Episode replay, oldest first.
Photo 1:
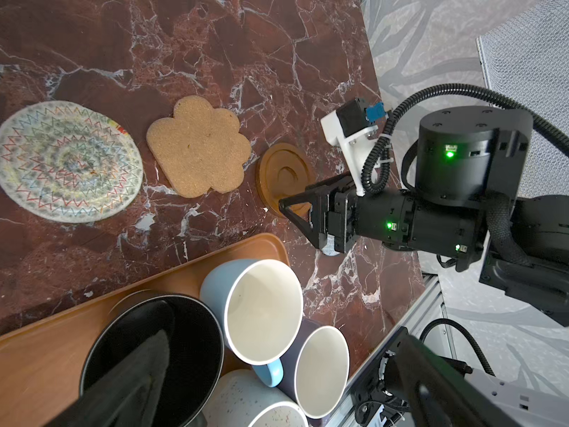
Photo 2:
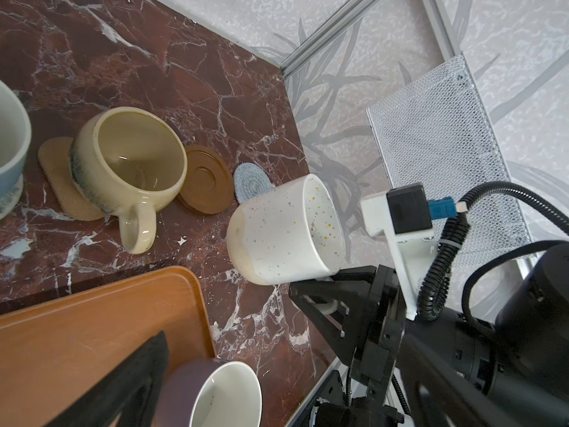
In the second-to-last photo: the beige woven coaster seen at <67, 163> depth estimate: 9 inches
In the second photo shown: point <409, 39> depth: 22 inches
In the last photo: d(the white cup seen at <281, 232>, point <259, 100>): 18 inches
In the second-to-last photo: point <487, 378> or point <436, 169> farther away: point <487, 378>
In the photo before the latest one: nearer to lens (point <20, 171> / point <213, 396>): point <20, 171>
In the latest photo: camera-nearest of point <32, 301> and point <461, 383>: point <461, 383>
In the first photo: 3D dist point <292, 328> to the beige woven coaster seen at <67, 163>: 10 inches
